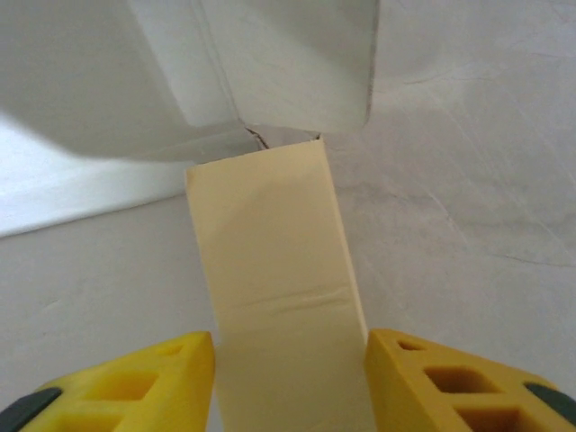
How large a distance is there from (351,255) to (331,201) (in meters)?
0.05

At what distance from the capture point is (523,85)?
5.10 inches

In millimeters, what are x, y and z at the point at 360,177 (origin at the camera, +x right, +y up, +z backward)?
(29, 15, -136)

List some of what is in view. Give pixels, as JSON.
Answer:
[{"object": "white panels", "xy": [269, 63]}]

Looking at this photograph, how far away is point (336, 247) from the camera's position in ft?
0.31

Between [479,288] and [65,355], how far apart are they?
0.555ft

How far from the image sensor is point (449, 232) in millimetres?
132

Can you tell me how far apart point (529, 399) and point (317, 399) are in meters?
0.05

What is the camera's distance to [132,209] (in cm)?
14.6

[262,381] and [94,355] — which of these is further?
[94,355]

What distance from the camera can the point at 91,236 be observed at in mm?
147

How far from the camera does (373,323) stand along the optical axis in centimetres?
13.5

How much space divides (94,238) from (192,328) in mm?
56

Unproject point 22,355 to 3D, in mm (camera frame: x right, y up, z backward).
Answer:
(-112, -59, -150)

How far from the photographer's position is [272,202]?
94mm

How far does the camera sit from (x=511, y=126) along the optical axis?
130 millimetres

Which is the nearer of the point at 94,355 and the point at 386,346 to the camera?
the point at 386,346
